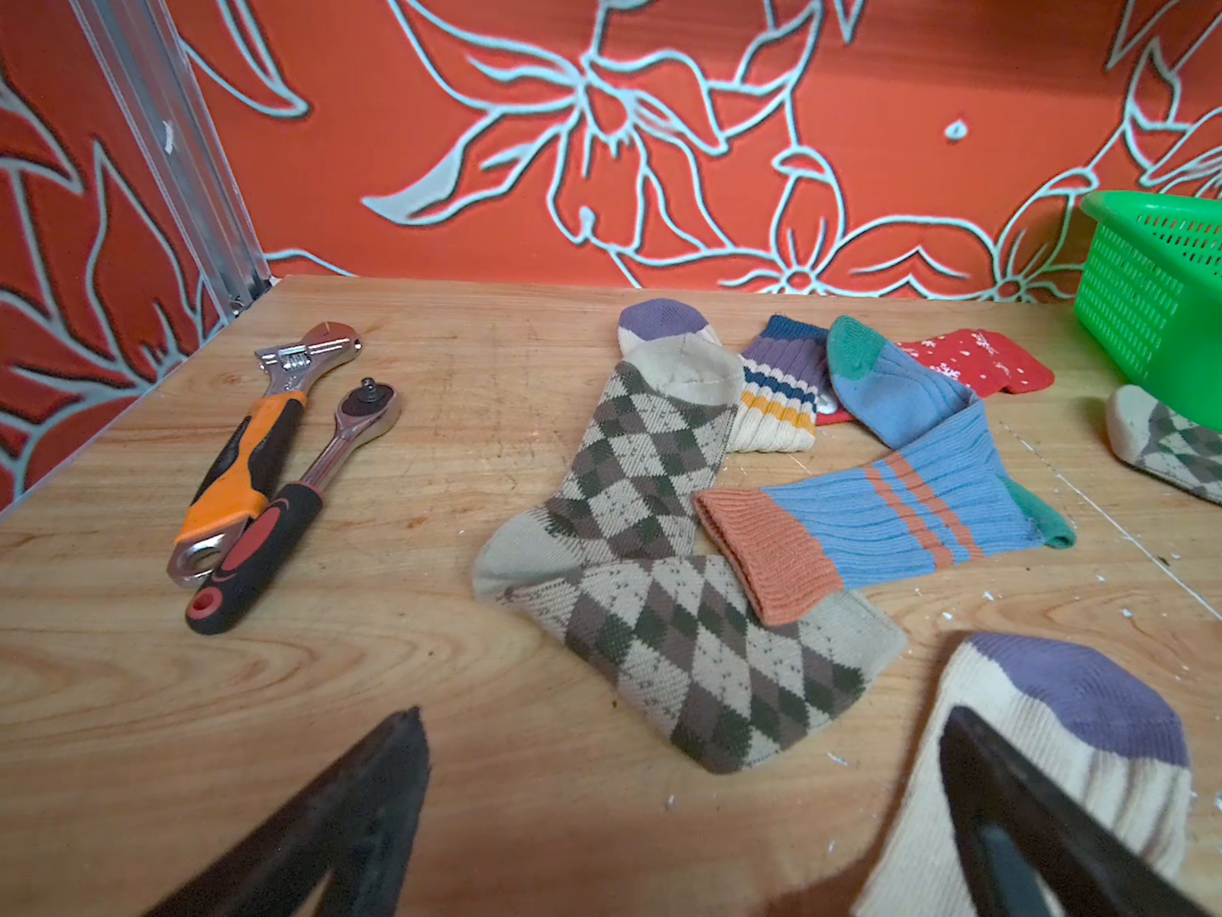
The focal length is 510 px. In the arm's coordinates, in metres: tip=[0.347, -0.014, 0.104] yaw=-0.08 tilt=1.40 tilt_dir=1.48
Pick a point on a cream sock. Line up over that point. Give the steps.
Cream sock: at (1084, 715)
Spot straight below the gripper: (657, 893)
Error right in the image ≈ 0.156 m
Error up in the image ≈ 0.050 m
Image right, in the arm's axes = (cos(yaw), sin(yaw)) = (cos(-0.08), sin(-0.08)) = (0.997, -0.080)
Image up, in the arm's axes = (-sin(yaw), cos(yaw)) = (0.080, 0.997)
Move = error right × image right + error up × image up = 0.156 × (0.997, -0.080) + 0.050 × (0.080, 0.997) = (0.160, 0.037) m
Target = tip + move = (0.347, -0.014) + (0.160, 0.037) = (0.507, 0.023) m
Length of the move = √(0.160² + 0.037²) = 0.164 m
Lined up already (within 0.02 m)? 0.164 ≥ 0.02, so no
